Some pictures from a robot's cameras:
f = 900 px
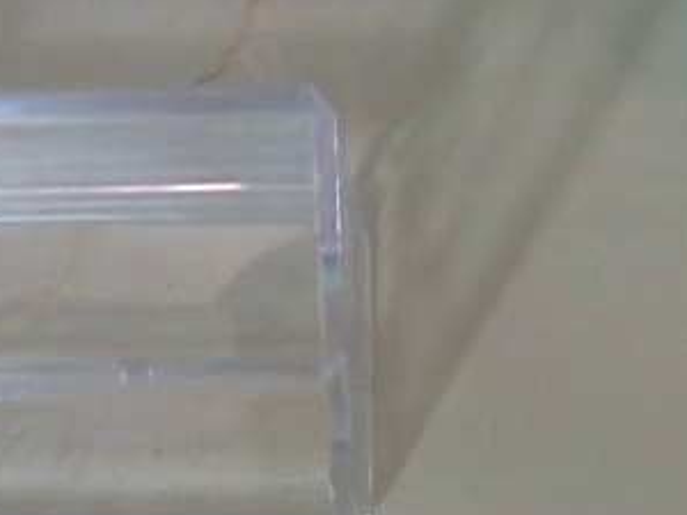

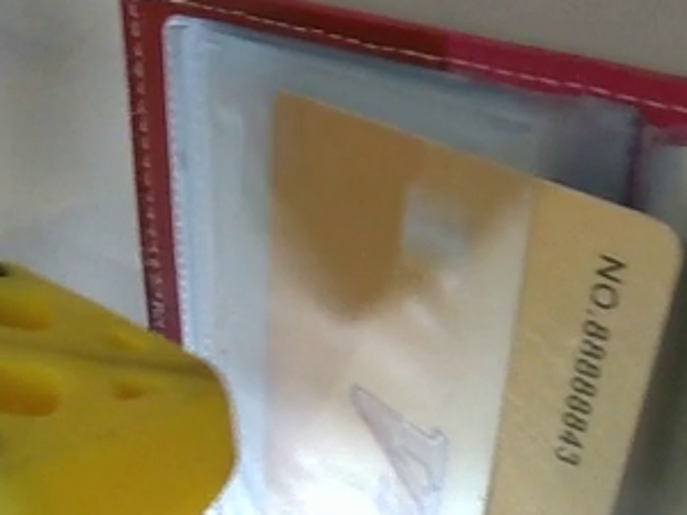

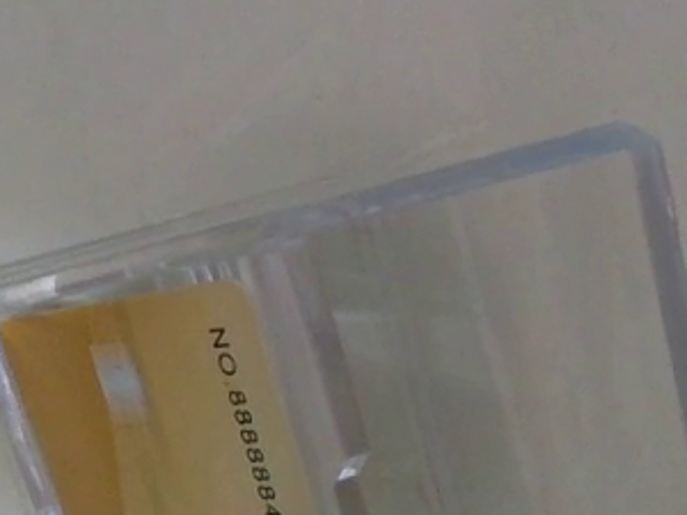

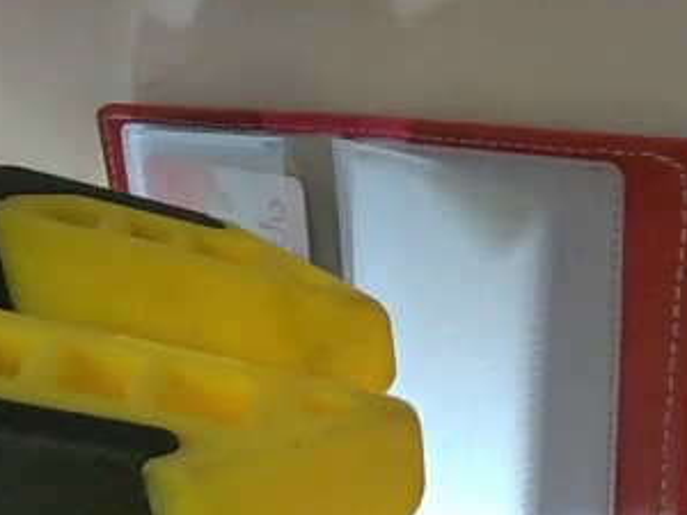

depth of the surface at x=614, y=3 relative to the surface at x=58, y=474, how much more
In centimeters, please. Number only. 5.2
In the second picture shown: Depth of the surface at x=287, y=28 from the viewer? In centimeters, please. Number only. 12.1
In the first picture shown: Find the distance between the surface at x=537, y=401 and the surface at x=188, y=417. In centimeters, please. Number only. 6.5
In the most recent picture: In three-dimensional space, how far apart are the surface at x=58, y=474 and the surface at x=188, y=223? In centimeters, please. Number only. 7.4
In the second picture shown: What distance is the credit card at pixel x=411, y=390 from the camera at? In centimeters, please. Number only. 11.7
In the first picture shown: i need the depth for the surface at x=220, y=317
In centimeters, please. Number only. 16.5
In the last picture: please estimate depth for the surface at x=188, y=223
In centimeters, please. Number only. 15.3
